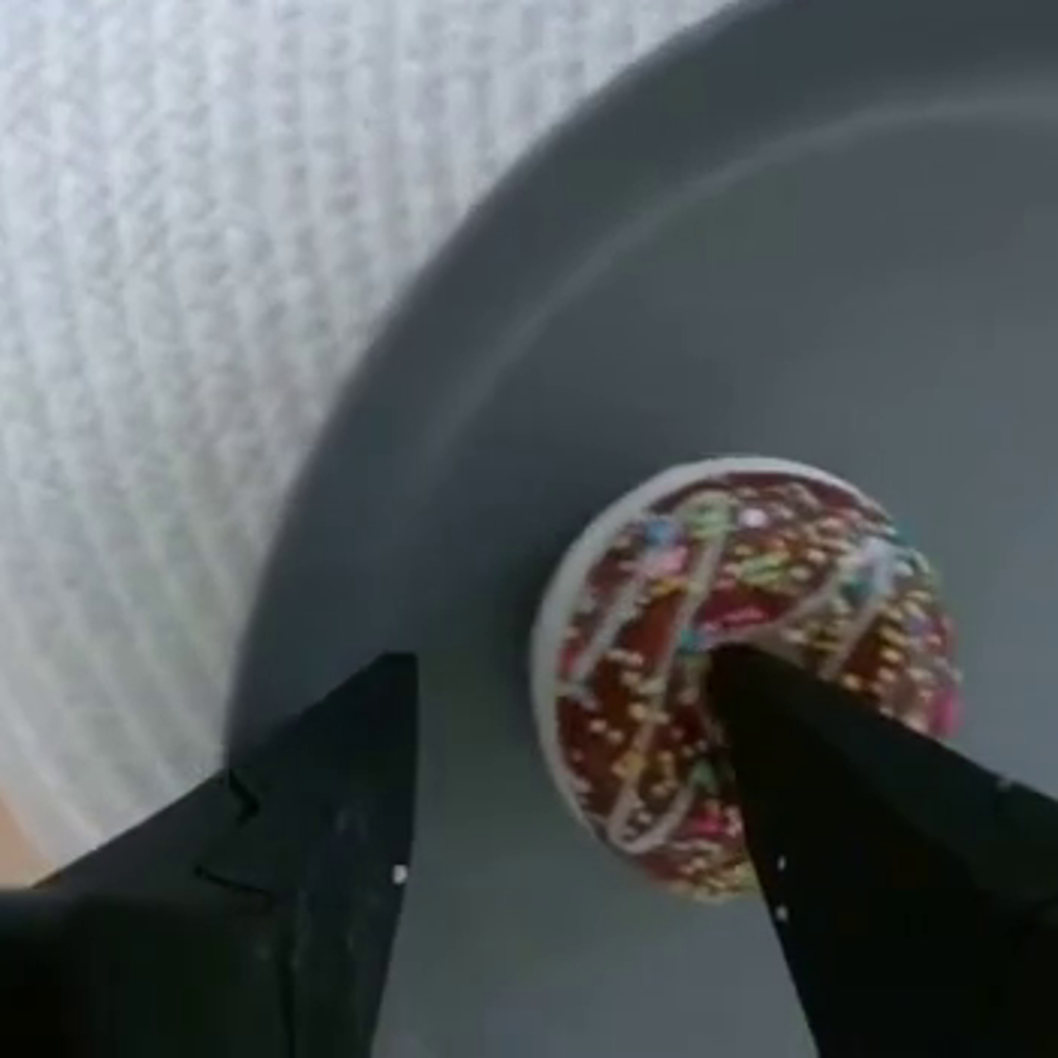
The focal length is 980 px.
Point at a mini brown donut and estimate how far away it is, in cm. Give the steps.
Position in the image: (743, 556)
Endpoints: (562, 791), (894, 530)
Size in pixels = √((894 - 562)² + (791 - 530)²) = 422 px
True size ≈ 4.5 cm
Depth = focal length × true size / size in pixels = 980 × 4.5 / 422 = 10.5 cm
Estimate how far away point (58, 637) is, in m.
0.114
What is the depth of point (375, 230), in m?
0.112
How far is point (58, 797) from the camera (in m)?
0.117
